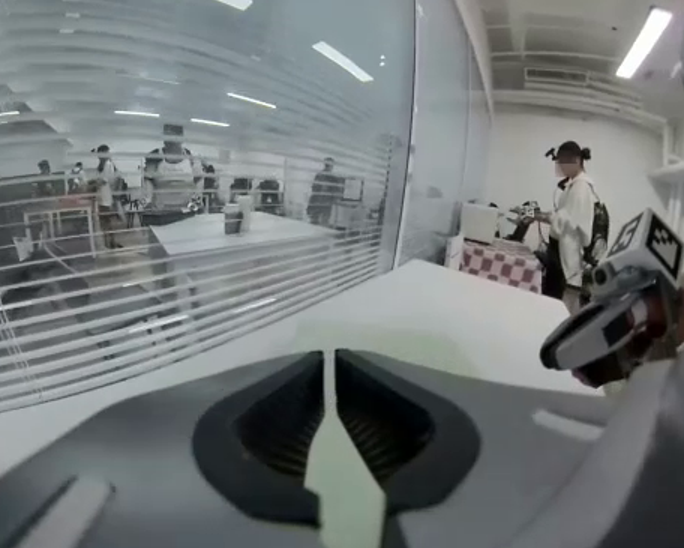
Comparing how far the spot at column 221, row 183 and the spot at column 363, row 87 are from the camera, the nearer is the spot at column 221, row 183.
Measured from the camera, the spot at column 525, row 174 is 2780 mm away.
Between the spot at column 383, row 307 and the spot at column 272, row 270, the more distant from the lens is the spot at column 383, row 307.
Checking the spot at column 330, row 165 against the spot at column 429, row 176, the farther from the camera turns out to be the spot at column 429, row 176.
